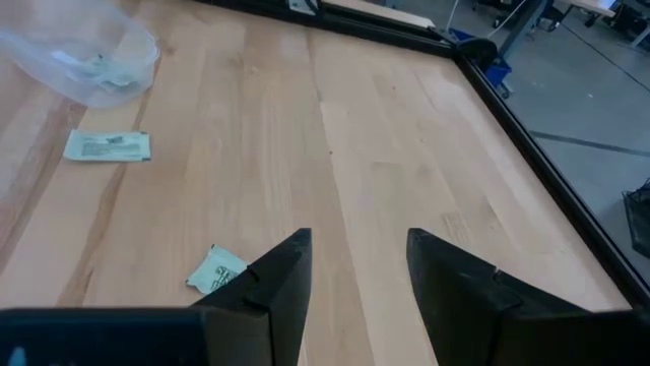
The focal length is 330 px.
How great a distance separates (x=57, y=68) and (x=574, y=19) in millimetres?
7064

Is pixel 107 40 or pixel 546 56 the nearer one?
pixel 107 40

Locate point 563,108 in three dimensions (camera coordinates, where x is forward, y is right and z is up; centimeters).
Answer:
(302.5, 219.5, 71.8)

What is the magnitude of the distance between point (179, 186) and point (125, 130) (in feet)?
0.263

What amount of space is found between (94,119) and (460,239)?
36.5 centimetres

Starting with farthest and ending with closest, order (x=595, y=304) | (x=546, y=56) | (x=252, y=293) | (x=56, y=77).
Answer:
(x=546, y=56) → (x=595, y=304) → (x=56, y=77) → (x=252, y=293)

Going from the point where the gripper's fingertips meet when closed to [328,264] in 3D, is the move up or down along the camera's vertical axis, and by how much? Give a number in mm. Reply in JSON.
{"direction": "down", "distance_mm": 46}

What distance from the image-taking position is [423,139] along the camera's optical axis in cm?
42.8

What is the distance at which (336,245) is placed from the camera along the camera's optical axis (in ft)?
0.931

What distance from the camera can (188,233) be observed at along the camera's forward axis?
9.92 inches

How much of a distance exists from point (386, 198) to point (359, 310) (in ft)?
0.408

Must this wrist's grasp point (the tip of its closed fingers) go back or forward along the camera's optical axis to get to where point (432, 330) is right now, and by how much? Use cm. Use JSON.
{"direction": "back", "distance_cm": 2.2}

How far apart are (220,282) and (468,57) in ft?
2.021

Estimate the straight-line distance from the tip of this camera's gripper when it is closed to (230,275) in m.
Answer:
0.159

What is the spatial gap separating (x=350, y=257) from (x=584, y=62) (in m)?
5.336

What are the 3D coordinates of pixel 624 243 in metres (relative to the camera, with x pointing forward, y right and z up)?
(1.976, 1.803, -0.350)

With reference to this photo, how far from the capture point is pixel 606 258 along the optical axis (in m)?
0.367

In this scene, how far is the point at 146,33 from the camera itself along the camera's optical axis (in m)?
0.397

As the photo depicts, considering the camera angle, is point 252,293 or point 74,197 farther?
point 74,197

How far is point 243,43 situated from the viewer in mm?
453

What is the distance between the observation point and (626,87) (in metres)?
3.975

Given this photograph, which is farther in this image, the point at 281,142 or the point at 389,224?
the point at 281,142

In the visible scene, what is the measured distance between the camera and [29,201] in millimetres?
231

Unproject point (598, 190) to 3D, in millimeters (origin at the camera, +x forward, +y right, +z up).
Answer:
(2293, 1915, -35)

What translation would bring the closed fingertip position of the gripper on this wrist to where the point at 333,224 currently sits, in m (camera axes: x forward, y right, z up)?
(0.189, -0.004, -0.016)

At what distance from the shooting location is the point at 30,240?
0.707 ft

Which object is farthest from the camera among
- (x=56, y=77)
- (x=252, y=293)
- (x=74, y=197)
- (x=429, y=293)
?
(x=56, y=77)
